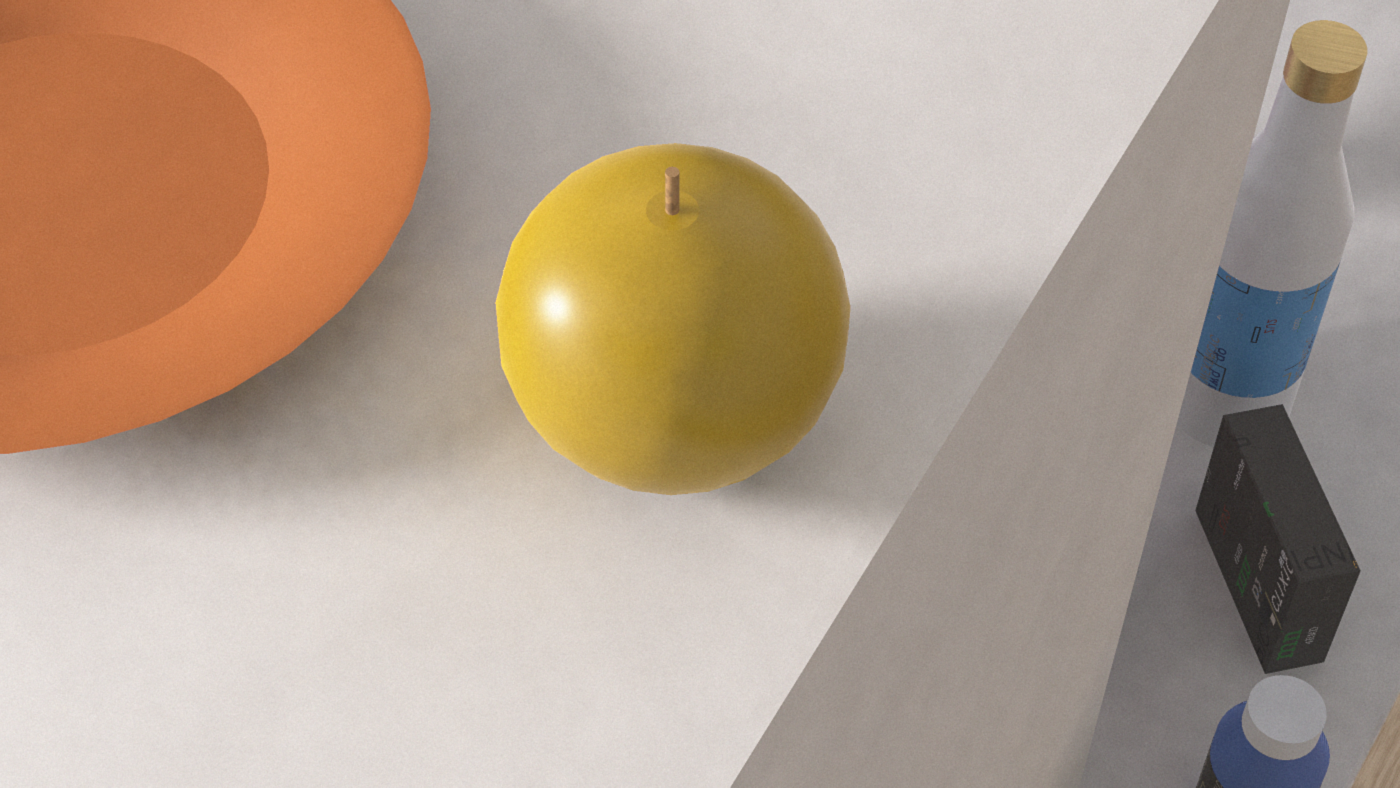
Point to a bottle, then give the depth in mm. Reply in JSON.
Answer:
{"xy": [1280, 238], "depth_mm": 1019}

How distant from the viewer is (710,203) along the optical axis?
441mm

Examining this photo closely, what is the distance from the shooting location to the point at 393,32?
52.8 cm

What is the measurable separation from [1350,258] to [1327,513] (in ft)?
0.740

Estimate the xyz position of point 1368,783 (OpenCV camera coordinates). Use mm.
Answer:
(571, 333, 2078)

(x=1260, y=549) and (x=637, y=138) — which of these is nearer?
(x=637, y=138)

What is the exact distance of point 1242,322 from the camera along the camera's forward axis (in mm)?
1062

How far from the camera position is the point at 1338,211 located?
101.9 cm

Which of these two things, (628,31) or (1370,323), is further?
(1370,323)

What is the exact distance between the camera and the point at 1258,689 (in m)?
0.940

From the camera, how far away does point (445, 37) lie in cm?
55.4

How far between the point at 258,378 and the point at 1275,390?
0.699 metres

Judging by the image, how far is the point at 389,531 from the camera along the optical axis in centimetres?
47.2

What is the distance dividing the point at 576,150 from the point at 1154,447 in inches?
12.45

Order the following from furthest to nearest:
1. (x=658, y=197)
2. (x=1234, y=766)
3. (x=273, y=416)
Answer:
(x=1234, y=766) → (x=273, y=416) → (x=658, y=197)

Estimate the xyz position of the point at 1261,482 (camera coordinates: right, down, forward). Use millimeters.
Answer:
(238, 37, 1030)

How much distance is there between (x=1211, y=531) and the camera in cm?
109.4

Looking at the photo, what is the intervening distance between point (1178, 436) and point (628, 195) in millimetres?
736
